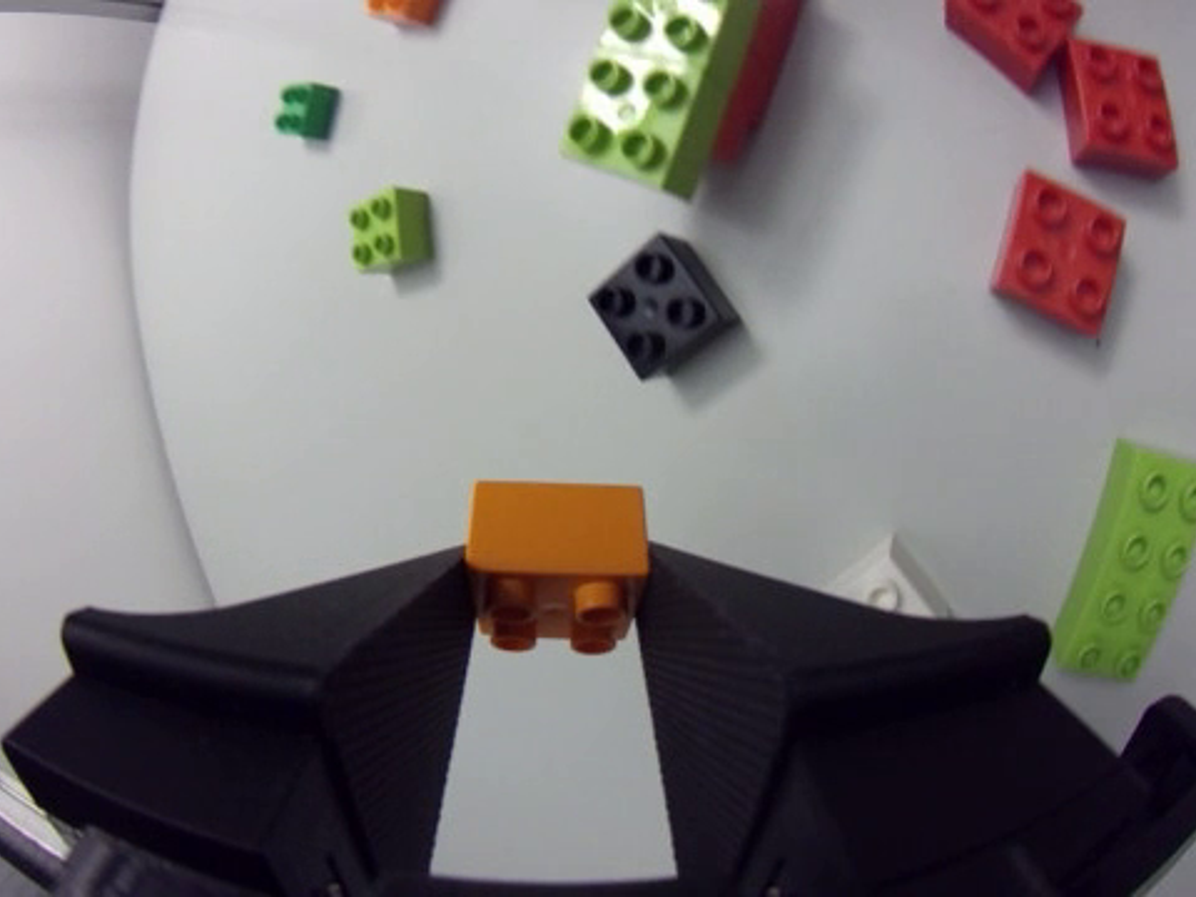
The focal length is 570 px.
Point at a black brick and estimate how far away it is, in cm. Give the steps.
Pixel: (666, 307)
Endpoints: (613, 340), (709, 272)
Size in the image = sqrt((709 - 613)^2 + (340 - 272)^2) = 118 px
Physical size ≈ 3.4 cm
Depth = focal length * physical size / size in the image = 570 * 3.4 / 118 = 16.4 cm
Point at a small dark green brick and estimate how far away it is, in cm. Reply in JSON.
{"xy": [307, 113], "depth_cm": 25.6}
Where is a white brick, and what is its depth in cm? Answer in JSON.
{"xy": [895, 579], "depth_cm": 12.5}
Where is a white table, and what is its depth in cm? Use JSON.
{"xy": [282, 402], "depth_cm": 33.1}
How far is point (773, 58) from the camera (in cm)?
13.3
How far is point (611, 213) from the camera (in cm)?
18.1
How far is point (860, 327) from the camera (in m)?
0.140
